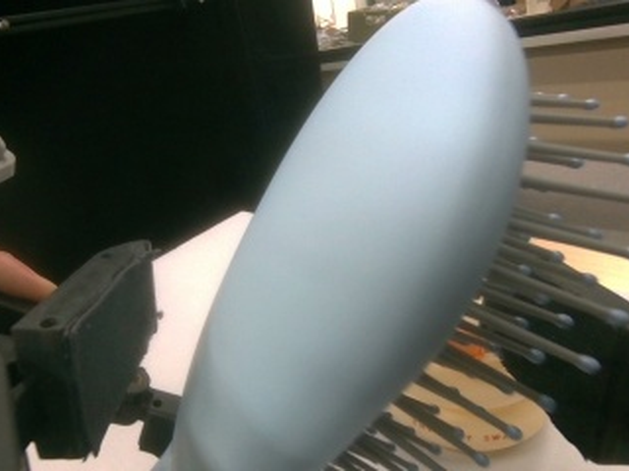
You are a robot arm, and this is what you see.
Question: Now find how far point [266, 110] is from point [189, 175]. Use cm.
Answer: 34.7 centimeters.

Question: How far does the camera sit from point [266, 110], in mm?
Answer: 1471 millimeters.

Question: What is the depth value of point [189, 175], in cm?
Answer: 143.0 centimeters.

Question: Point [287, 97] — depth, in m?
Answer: 1.435 meters.

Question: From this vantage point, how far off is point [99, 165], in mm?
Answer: 1203 millimeters.

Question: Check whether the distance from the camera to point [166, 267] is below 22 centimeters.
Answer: Nope.

